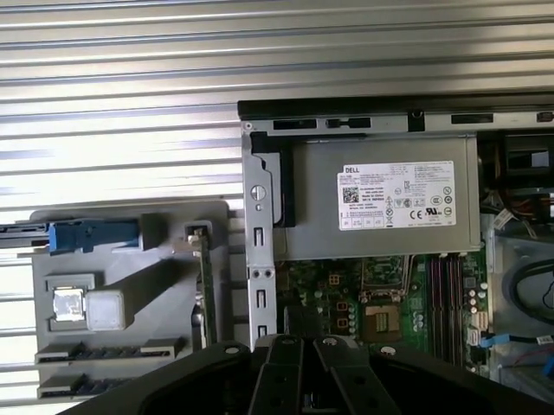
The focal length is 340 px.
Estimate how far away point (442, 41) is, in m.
0.377
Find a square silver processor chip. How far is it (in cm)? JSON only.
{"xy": [67, 304], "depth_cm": 36.0}
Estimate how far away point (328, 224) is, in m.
0.223
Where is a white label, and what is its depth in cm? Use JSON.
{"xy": [396, 194], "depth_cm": 22.4}
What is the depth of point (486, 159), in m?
0.357
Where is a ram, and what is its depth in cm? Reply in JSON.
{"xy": [203, 286], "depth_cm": 29.7}
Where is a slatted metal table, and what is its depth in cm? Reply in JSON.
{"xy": [120, 86], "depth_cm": 37.6}
